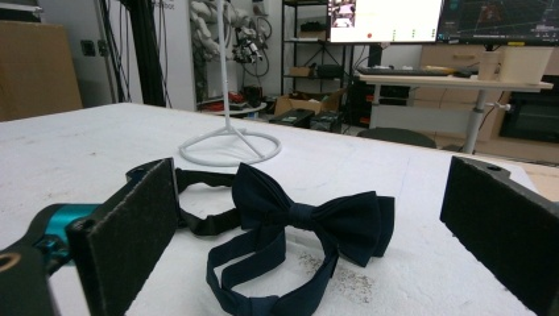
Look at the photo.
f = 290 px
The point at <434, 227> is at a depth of 0.23 m.
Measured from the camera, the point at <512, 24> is 1.35 m away.
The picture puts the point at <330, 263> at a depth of 0.16 m.
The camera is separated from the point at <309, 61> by 3.29 m.
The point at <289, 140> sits 0.44 m from the camera.
